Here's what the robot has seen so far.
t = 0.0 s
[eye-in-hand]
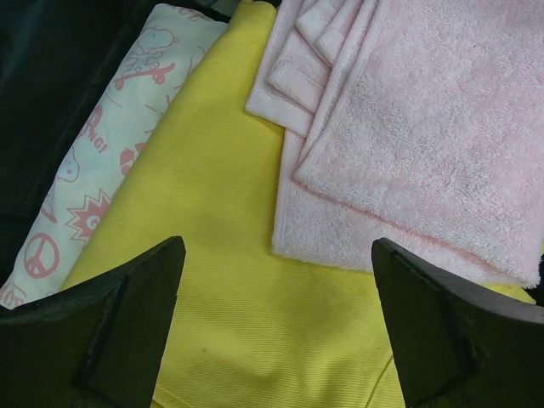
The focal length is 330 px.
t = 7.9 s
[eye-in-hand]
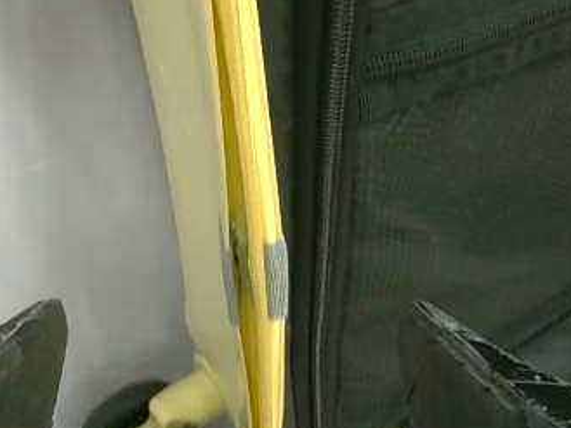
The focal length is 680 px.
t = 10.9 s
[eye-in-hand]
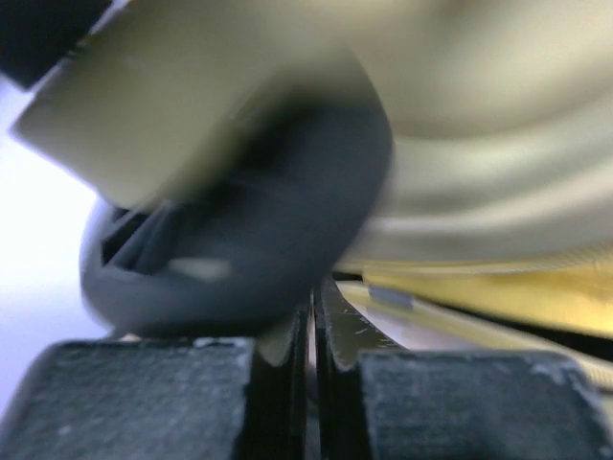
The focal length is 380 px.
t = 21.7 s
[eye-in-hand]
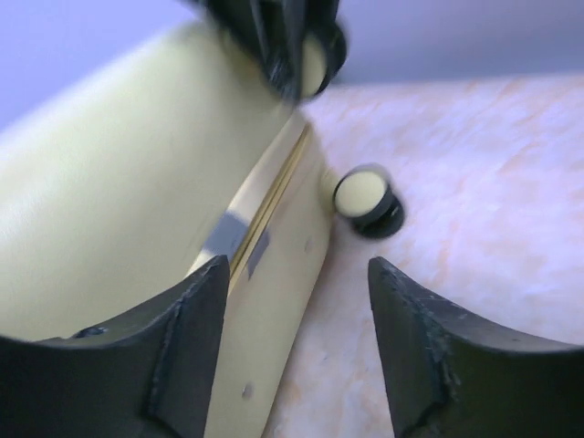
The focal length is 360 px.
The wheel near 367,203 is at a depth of 11.4 in.
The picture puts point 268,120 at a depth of 10.2 in.
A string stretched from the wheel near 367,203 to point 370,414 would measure 6.0 in.
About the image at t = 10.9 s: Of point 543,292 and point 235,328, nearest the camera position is point 235,328.
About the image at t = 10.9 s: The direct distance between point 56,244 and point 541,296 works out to 17.5 in.
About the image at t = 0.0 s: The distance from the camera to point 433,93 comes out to 7.5 in.
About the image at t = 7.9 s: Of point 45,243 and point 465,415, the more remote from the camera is point 45,243.
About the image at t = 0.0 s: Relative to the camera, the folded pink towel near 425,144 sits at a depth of 7.5 in.
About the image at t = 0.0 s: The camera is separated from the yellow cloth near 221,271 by 8.4 in.
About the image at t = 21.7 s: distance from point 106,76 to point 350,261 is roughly 9.3 in
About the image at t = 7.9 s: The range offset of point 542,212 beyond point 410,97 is 3.7 in.
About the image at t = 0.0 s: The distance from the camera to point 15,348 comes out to 2.2 in.
